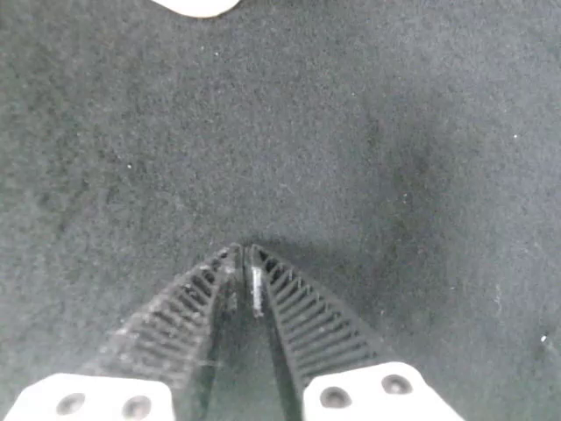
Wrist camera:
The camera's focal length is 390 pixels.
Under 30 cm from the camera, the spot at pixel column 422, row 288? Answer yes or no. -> yes
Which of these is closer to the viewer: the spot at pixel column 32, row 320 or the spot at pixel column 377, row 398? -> The spot at pixel column 377, row 398 is nearer the lens.
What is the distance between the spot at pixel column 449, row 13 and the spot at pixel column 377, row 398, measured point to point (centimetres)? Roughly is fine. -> About 14 cm apart.
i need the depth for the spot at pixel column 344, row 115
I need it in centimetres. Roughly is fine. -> About 14 cm from the camera.
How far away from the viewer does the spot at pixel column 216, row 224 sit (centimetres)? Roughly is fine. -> The camera is 13 cm from the spot at pixel column 216, row 224.
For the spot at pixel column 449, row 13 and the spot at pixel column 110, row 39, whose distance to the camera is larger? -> That would be the spot at pixel column 449, row 13.
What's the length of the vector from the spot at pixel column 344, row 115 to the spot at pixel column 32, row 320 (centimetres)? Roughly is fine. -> Best guess: 12 cm.
